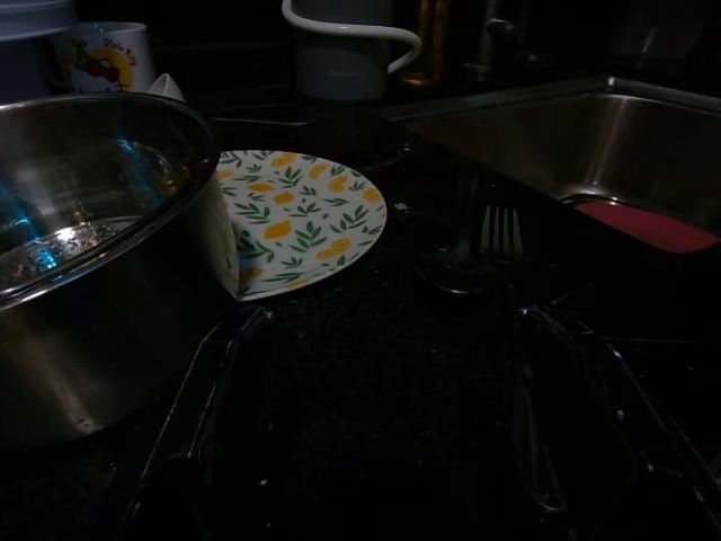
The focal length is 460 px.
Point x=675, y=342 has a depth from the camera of 8.3in.
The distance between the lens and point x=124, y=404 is 6.2in.
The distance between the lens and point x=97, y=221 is 9.6in.
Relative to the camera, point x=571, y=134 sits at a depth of 28.4in.
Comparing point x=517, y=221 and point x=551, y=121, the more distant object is point x=551, y=121.
